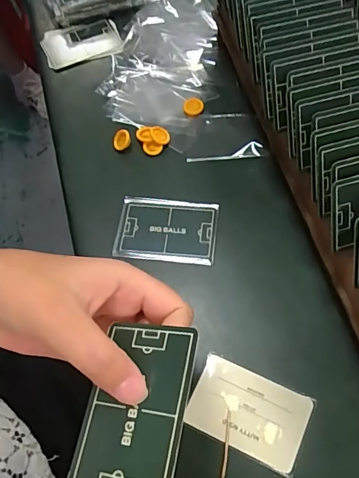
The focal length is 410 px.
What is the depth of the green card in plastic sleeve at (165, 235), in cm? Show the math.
Edge pixels: (118, 226), (216, 235)
Real size ≈ 8.8 cm
Apparent size = sqrt((216 - 118)^2 + (235 - 226)^2) = 98 px
Depth = focal length * real size / apparent size = 410 * 8.8 / 98 = 36.8 cm
